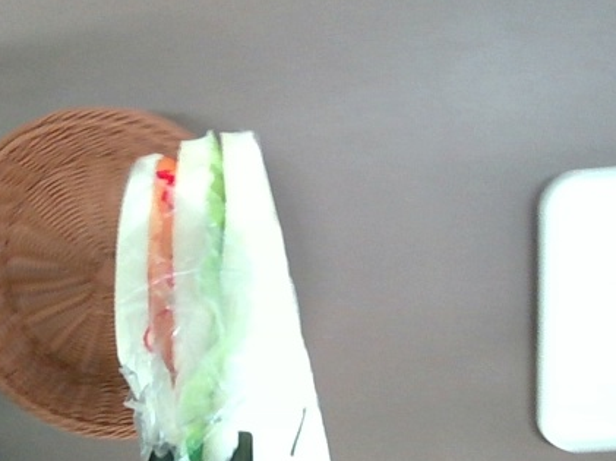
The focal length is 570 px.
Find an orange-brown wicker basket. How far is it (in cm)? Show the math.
Location: (32, 223)
Edge pixels: (24, 408), (82, 109)
Apparent span = √((82 - 24)² + (408 - 109)²) = 305 px
Physical span ≈ 27.3 cm
Depth = focal length · physical span / apparent span = 570 · 27.3 / 305 = 51.0 cm
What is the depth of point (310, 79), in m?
0.498
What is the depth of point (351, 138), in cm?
50.6
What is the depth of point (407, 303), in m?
0.533
